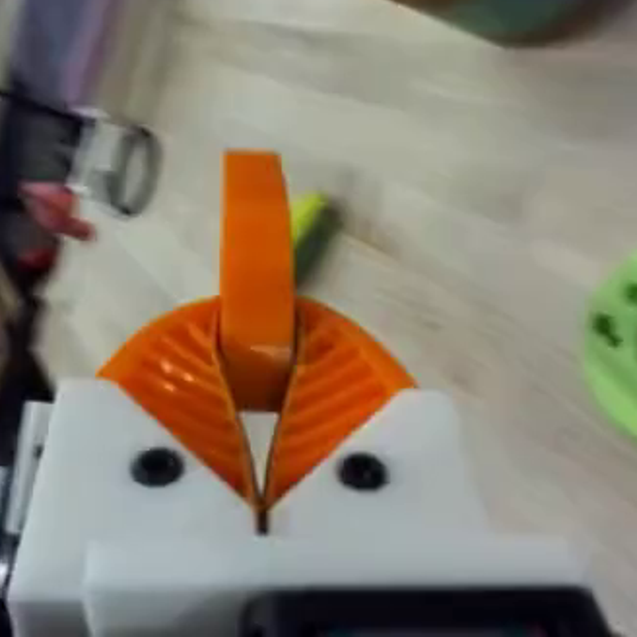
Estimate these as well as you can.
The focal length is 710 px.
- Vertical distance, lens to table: 12.8 inches
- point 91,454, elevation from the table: 10.8 inches
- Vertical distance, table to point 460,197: 0.0 inches
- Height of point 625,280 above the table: 0.8 inches
